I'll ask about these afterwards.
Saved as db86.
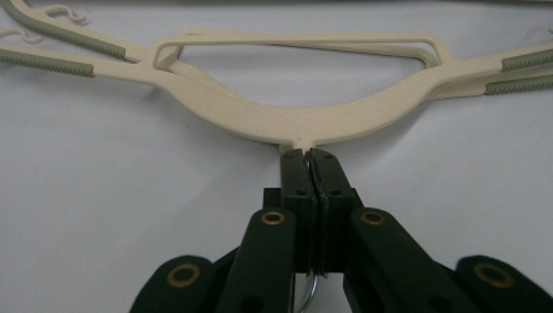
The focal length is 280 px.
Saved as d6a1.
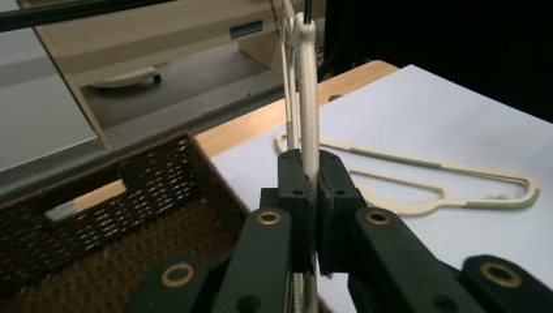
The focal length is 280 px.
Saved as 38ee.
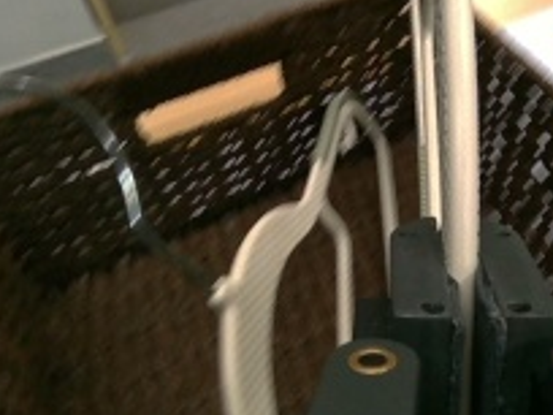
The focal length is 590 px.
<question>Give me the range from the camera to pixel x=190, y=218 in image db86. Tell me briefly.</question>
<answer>About 0.126 m.</answer>
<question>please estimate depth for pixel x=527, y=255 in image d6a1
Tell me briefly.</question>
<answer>0.359 m, roughly.</answer>
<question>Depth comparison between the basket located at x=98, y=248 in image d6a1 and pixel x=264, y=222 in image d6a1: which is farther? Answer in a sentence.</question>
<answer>The basket located at x=98, y=248 in image d6a1 is the farther one.</answer>
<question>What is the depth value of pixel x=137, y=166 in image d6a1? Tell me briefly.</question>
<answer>Close to 0.336 m.</answer>
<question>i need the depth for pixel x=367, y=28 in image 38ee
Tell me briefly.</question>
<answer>About 0.329 m from the camera.</answer>
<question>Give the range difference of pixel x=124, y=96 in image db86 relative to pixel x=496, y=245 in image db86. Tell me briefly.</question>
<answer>By about 0.035 m.</answer>
